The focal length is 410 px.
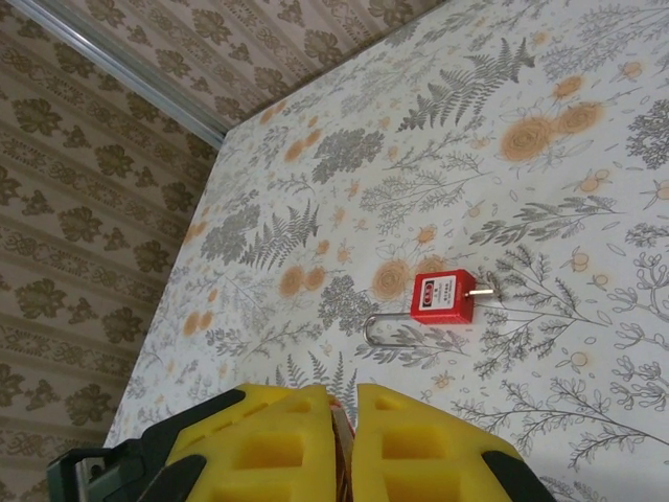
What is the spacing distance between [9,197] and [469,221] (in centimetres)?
71.2

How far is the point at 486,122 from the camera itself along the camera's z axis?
39.5 cm

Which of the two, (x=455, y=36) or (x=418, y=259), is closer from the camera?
(x=418, y=259)

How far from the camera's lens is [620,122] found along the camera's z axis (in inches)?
12.02

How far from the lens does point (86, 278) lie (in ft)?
2.351

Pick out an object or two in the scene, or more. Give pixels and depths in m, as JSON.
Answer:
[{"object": "long steel shackle", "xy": [388, 316], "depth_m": 0.369}]

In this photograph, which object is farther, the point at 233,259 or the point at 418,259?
the point at 233,259

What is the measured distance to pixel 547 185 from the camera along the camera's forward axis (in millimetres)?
323

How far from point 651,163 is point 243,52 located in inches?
26.38

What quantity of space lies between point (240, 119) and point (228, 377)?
0.613 meters

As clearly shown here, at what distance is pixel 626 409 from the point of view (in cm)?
22.9

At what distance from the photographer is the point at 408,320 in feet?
1.166

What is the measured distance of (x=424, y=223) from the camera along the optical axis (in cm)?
39.1

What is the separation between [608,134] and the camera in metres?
0.307

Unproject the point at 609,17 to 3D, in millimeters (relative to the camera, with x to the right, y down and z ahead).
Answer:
(238, -204, 353)

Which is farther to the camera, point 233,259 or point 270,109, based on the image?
point 270,109

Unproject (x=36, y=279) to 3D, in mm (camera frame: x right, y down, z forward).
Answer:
(-496, 48, 663)

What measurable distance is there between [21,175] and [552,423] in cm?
81.1
